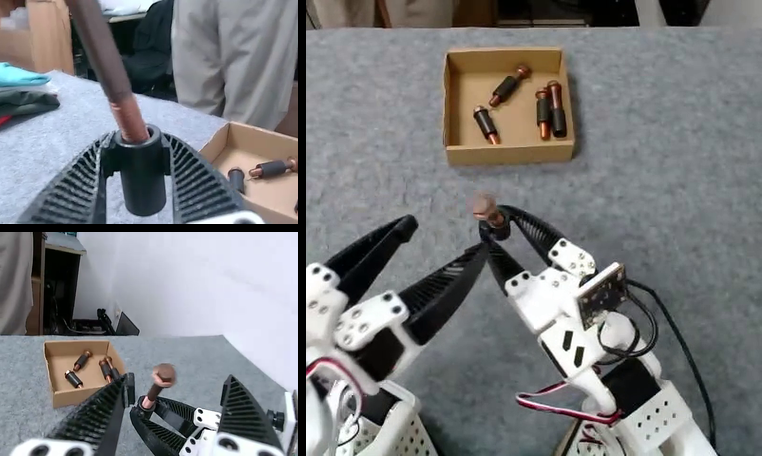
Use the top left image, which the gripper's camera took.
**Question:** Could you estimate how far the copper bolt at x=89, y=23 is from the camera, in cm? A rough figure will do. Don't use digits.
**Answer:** Ten centimetres.

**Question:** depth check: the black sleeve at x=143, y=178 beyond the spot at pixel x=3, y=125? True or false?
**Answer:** False.

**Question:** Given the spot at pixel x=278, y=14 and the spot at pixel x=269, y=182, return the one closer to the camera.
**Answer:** The spot at pixel x=269, y=182.

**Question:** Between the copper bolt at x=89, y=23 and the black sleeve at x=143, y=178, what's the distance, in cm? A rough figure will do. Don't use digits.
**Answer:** Seven centimetres.

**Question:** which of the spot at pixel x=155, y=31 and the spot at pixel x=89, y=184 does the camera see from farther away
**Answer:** The spot at pixel x=155, y=31.

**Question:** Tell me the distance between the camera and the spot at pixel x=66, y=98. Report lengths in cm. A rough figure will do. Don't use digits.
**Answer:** Sixty centimetres.

